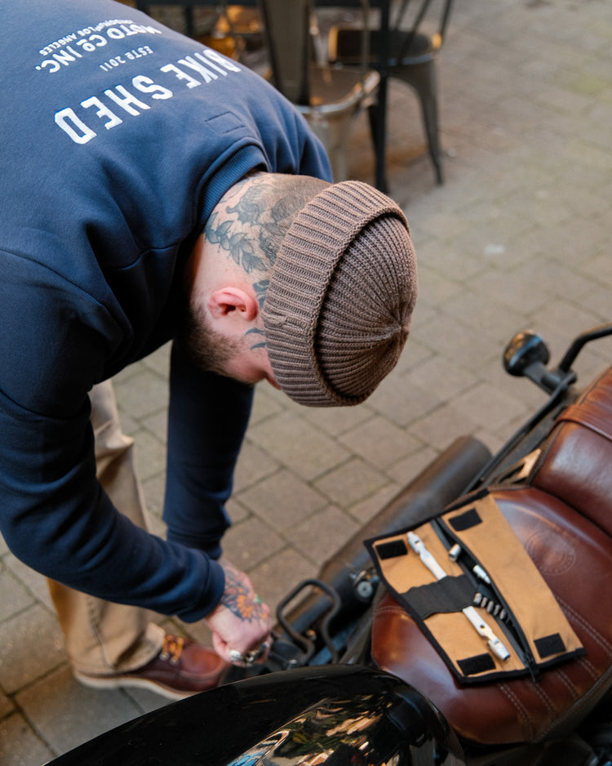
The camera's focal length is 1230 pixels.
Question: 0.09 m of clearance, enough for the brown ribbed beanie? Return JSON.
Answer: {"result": false}

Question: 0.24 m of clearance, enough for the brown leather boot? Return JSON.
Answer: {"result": true}

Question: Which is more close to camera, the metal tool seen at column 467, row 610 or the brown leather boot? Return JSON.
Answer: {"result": "metal tool"}

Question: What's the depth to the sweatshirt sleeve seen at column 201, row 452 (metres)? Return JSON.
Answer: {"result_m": 1.89}

